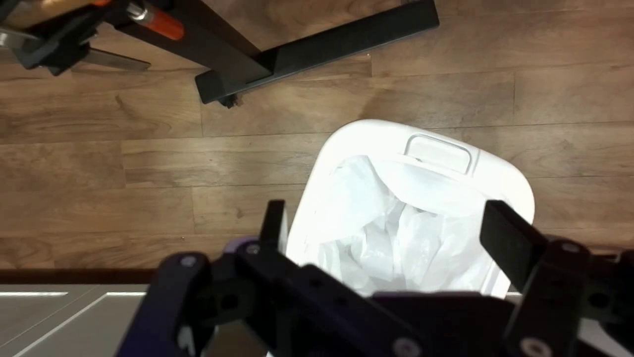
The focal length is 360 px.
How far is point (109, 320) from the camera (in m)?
0.849
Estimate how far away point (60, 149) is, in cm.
114.2
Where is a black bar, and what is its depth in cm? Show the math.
Pixel: (399, 23)
Edge pixels: (312, 35), (321, 64)
Span in pixels = sqrt((321 - 312)^2 + (64 - 35)^2) = 30 px
Physical span: about 7.7 cm
Depth = focal length * physical span / span in pixels = 360 * 7.7 / 30 = 92.4 cm
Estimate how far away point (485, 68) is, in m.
1.013
